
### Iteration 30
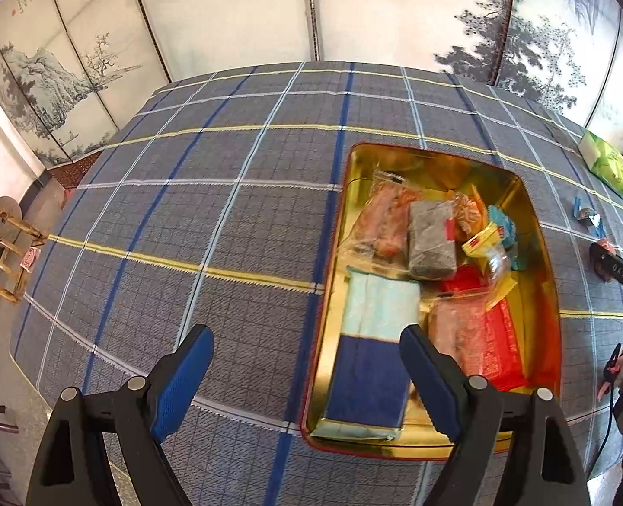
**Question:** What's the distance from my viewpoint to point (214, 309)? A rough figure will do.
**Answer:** The camera is 0.21 m from point (214, 309).


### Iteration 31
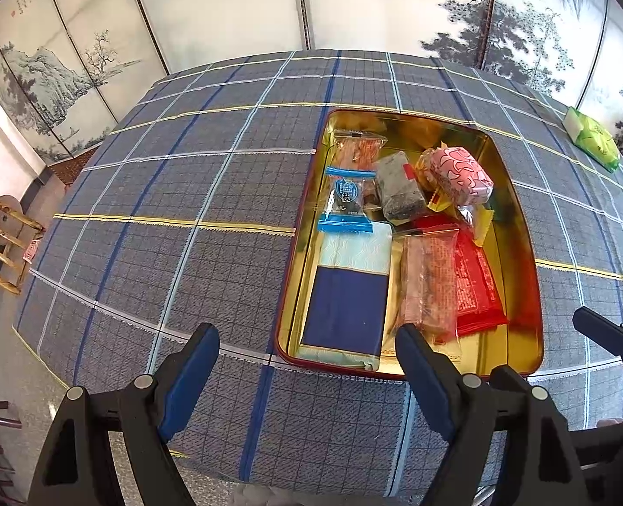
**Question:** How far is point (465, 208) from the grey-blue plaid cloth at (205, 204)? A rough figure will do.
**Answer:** 0.25 m or so.

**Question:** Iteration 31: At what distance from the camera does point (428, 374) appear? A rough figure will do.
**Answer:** Roughly 0.08 m.

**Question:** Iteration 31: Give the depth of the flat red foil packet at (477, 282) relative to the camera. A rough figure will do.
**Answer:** I'd estimate 0.18 m.

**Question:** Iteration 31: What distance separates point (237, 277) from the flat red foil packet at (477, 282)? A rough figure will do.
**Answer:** roughly 0.20 m

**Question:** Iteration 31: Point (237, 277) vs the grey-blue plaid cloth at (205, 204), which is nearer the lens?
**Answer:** Point (237, 277) is in front.

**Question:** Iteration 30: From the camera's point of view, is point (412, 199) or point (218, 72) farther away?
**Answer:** That would be point (218, 72).

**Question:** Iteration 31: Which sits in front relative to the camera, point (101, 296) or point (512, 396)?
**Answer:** Point (512, 396) is nearer the lens.

